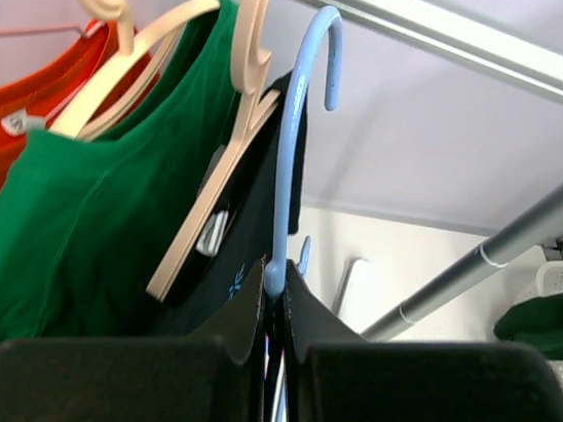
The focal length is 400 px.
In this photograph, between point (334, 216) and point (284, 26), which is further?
point (334, 216)

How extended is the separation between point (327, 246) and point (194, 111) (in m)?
0.44

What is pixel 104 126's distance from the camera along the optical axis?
0.694 ft

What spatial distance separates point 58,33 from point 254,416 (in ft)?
1.81

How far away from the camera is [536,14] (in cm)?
45.1

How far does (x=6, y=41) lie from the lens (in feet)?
1.60

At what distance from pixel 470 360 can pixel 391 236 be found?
747mm

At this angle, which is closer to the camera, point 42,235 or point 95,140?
point 42,235

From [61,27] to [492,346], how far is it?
559 millimetres

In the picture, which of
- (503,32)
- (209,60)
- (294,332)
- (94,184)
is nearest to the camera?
(294,332)

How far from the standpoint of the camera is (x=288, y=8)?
17.56 inches

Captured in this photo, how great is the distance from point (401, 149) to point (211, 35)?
16.39 inches

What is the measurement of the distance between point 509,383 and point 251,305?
0.237 feet

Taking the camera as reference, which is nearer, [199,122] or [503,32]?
[503,32]

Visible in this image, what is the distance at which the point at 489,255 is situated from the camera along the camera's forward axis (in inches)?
10.71

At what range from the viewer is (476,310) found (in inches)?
27.83

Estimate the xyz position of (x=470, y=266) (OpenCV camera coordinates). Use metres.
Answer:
(0.136, 0.040, 0.289)

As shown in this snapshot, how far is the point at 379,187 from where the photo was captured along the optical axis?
2.362 ft

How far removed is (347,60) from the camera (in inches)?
19.71

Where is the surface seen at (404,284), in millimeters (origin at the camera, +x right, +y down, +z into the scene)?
(216, 130, 702)

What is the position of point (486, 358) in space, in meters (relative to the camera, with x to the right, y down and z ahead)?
(0.017, 0.012, 0.033)

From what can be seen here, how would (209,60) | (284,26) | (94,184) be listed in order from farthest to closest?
(284,26)
(209,60)
(94,184)

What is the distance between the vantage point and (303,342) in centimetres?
7.6
